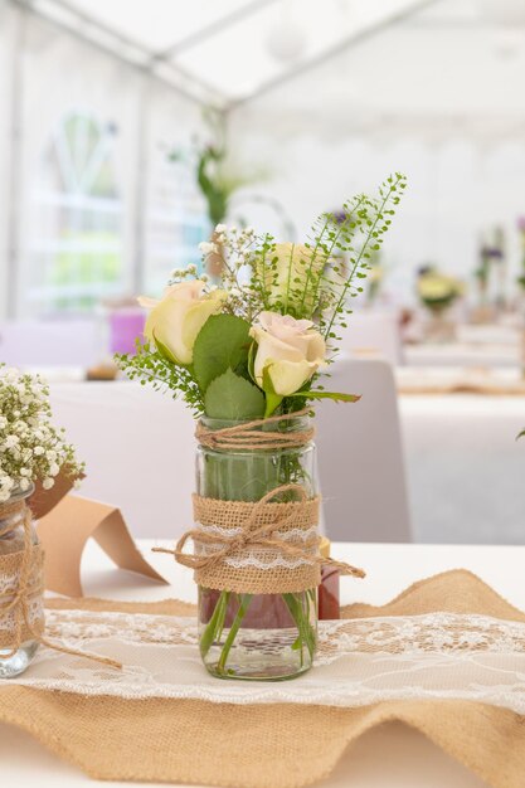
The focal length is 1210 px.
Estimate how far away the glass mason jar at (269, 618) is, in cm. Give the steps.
Opposite edges: (256, 427), (259, 680)
True span ≈ 17.2 cm
Apparent span = √((259 - 256)² + (680 - 427)²) = 253 px
Distance = focal length · true span / apparent span = 1210 · 17.2 / 253 = 82.3 cm
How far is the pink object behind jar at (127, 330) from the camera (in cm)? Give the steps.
Opposite edges: (127, 307), (127, 354)
True span ≈ 10.1 cm
Apparent span = 354 - 307 = 47 px
Distance = focal length · true span / apparent span = 1210 · 10.1 / 47 = 260.0 cm
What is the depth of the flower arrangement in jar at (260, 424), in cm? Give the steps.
Opposite edges: (345, 201), (288, 679)
True span ≈ 32.7 cm
Apparent span = √((345 - 288)² + (679 - 201)²) = 481 px
Distance = focal length · true span / apparent span = 1210 · 32.7 / 481 = 82.3 cm
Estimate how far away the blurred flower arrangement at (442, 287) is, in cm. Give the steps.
Opposite edges: (435, 267), (435, 314)
True span ≈ 16.7 cm
Apparent span = 314 - 267 = 47 px
Distance = focal length · true span / apparent span = 1210 · 16.7 / 47 = 429.9 cm
